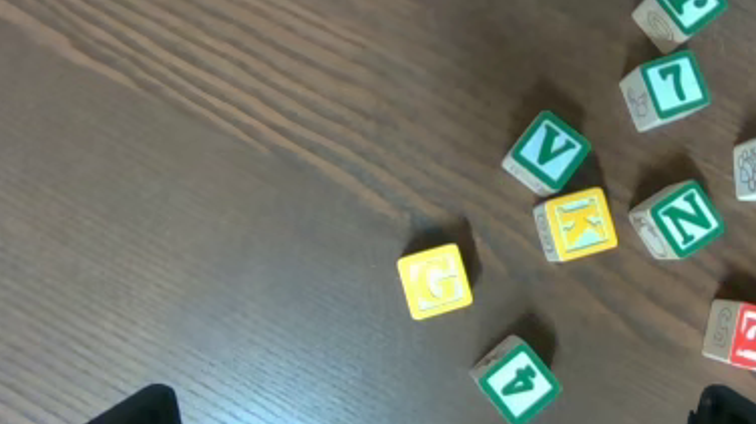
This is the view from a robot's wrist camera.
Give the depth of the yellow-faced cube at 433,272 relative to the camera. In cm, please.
31.2 centimetres
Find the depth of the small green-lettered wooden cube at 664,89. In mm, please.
327 millimetres
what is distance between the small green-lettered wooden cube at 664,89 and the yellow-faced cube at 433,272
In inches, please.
5.8 inches
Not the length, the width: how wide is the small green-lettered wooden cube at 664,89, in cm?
3.8 centimetres
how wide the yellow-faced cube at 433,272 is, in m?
0.031 metres
